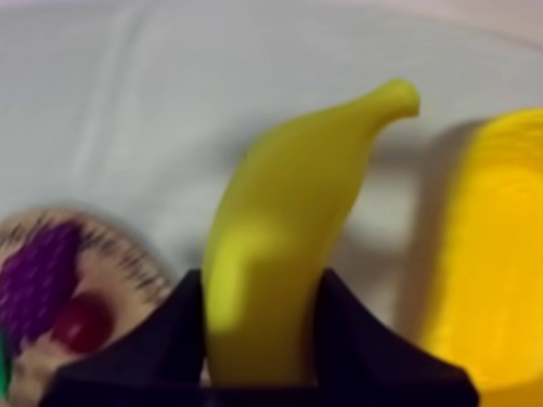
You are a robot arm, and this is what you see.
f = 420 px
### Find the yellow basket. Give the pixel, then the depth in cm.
(540,271), 29.4cm

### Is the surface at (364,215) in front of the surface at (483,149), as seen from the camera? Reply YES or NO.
NO

